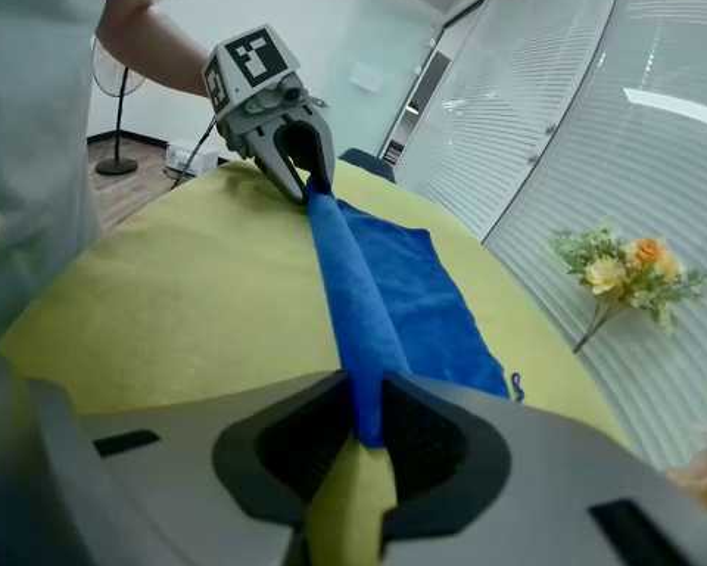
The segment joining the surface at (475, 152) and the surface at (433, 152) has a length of 36.8 centimetres.
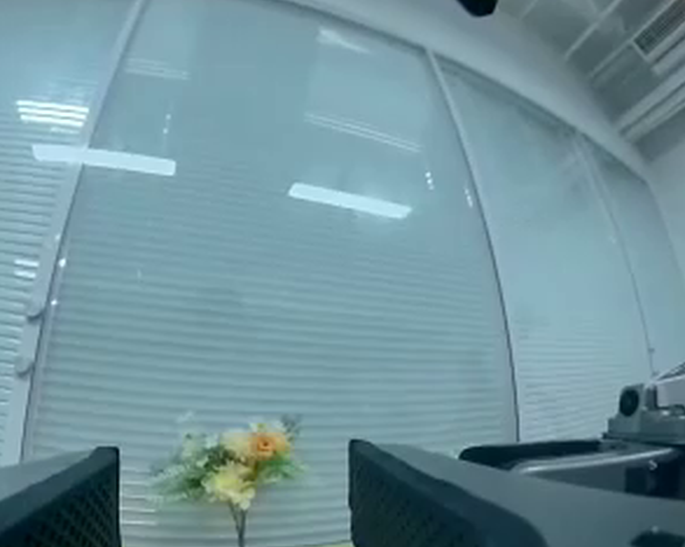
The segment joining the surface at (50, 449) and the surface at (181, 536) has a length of 25.2 centimetres.
